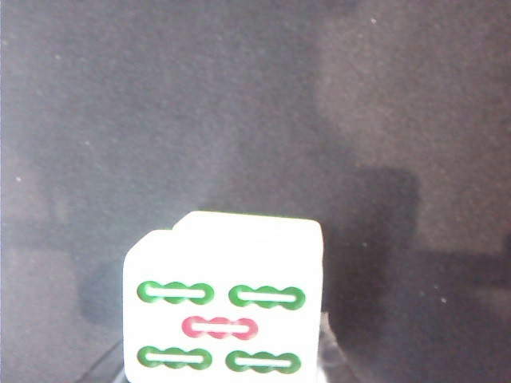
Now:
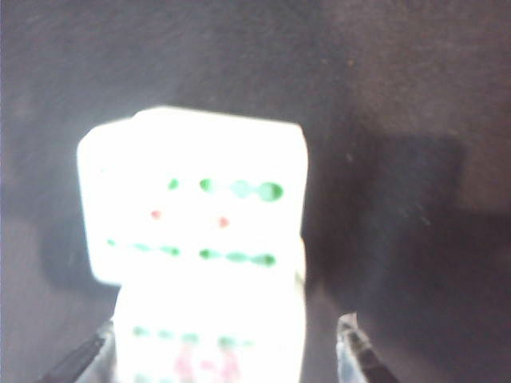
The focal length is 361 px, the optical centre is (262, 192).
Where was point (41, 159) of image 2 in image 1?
[88, 258]
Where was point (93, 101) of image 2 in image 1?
[135, 205]
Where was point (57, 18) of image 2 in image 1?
[103, 139]
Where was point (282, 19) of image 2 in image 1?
[298, 127]
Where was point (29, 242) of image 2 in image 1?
[76, 335]
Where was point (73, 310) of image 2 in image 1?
out of view
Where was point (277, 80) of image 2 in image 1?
[298, 177]
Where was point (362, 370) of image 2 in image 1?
on the gripper
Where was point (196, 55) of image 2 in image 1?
[225, 161]
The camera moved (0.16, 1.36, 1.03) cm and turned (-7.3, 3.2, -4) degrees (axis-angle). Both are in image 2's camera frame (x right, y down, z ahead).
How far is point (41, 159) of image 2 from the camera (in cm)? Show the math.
In image 1: (88, 258)
Lens distortion: small
Without the rotation = (88, 258) rotated by (7.3, -3.2, 4) degrees = (62, 199)
Parallax in y = 199 − 159 = 40 px
Pixels from centre = 199 − 192 = 7 px
Depth = (focal length × move down − pixels from centre × move ahead) / parallax = (361 × 1.36 − 7 × 1.03) / 40 = (490.96 − 7.21) / 40 = 483.75 / 40 = 12.1 cm
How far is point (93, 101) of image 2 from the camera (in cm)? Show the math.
In image 1: (135, 205)
Lens distortion: small
Without the rotation = (135, 205) rotated by (7.3, -3.2, 4) degrees = (112, 149)
Parallax in y = 149 − 101 = 48 px
Pixels from centre = 149 − 192 = -43 px
Depth = (focal length × move down − pixels from centre × move ahead) / parallax = (361 × 1.36 − (-43) × 1.03) / 48 = (490.96 − (-44.29)) / 48 = 535.25 / 48 = 11.2 cm
